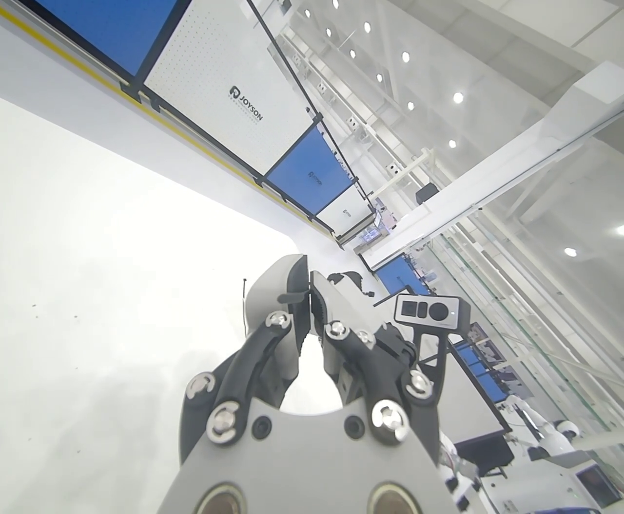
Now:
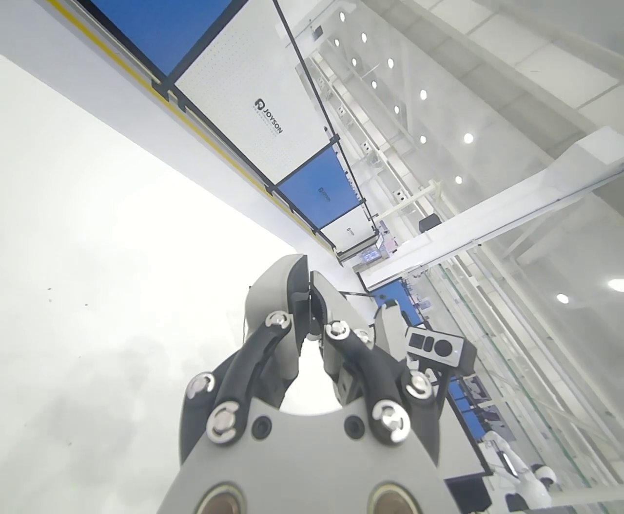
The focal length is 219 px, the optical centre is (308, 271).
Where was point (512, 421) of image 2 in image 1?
[528, 379]
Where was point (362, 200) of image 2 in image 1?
[355, 179]
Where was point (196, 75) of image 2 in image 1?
[164, 71]
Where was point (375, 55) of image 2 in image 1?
[350, 21]
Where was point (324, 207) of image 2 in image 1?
[317, 191]
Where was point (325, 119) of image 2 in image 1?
[306, 99]
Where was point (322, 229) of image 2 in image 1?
[318, 215]
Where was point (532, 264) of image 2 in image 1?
[536, 221]
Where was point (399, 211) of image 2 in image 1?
[394, 186]
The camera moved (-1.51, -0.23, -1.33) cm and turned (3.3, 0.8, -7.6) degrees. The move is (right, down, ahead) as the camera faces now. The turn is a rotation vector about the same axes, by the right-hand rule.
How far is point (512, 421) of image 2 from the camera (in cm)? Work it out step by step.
Match in image 1: (528, 379)
Lens distortion: small
With the camera's turn undone = (528, 379) rotated by (-3.3, -0.8, 7.6) degrees = (512, 422)
Disparity in y = 422 - 421 = 1 px, too small to triangulate
Estimated depth ≈ 423.8 cm
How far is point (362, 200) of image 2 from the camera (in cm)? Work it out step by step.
Match in image 1: (355, 179)
Lens distortion: small
With the camera's turn undone = (355, 179) rotated by (-3.3, -0.8, 7.6) degrees = (361, 200)
Disparity in x = 361 - 362 = -1 px, too small to triangulate
Estimated depth ≈ 318.4 cm
